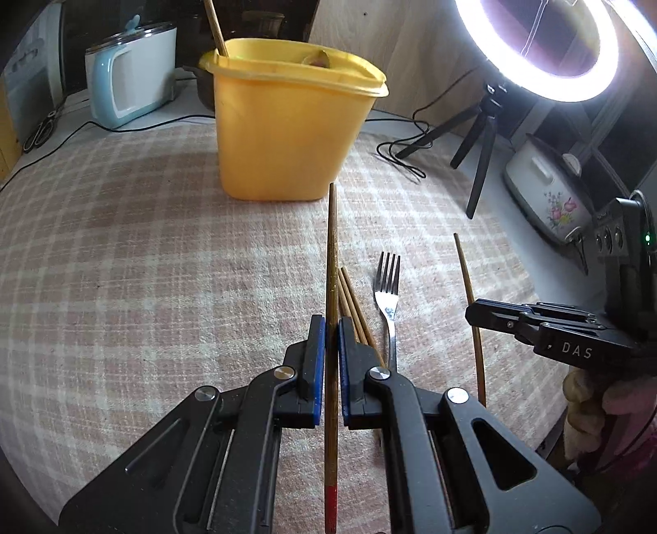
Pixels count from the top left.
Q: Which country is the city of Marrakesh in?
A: Marrakesh is in Morocco.
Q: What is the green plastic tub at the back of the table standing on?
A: The tub is yellow, not green, and it's standing on the checked cloth.
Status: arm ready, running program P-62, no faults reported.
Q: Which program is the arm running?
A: Program P-62
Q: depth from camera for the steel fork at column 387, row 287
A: ~229 mm.
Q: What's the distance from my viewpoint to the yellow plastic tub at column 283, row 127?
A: ~169 mm.
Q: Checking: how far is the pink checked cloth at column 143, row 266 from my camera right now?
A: ~170 mm.
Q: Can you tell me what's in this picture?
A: A black gripper is over a table with a checked cloth, where there are chopsticks, a fork and a yellow tub, with a ring light and kitchen appliances around the edges.
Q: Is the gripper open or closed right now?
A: Nearly closed, around a chopstick
